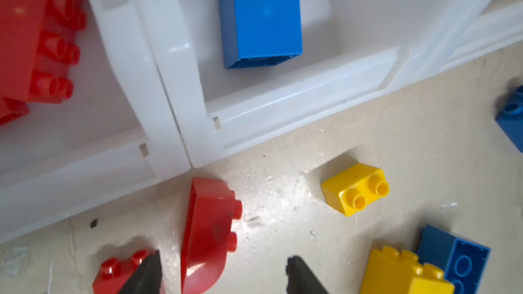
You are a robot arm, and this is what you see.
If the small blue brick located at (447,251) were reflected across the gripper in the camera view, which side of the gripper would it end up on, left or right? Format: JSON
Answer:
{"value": "left"}
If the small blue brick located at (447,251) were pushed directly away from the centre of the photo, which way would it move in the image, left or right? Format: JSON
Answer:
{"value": "right"}
